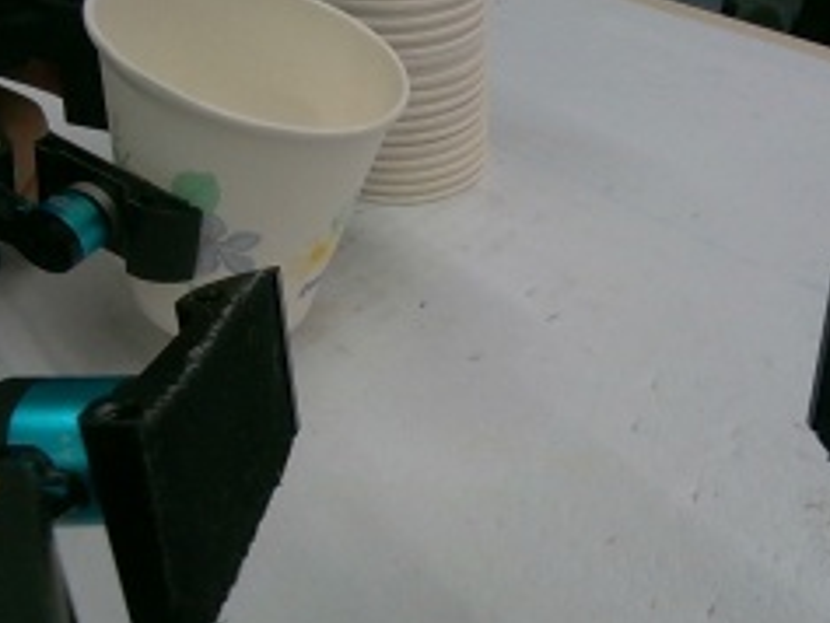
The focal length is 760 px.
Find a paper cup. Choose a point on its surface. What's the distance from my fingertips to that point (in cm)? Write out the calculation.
Where the fingertips would meet: at (553, 400), depth ≈ 11.2 cm
Paper cup: at (253, 85), depth ≈ 21.6 cm
Forward = object depth − fingertip depth = 21.6 − 11.2 = 10.4 cm
Right of the fingertips ≈ -7.7 cm
Down from the fingertips ≈ -8.3 cm
Total distance = √(forward² + right² + down²) = √(10.4² + (-7.7)² + (-8.3)²) = 15.4 cm
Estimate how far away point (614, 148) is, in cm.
34.3
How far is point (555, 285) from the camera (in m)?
0.270
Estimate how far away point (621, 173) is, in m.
0.328
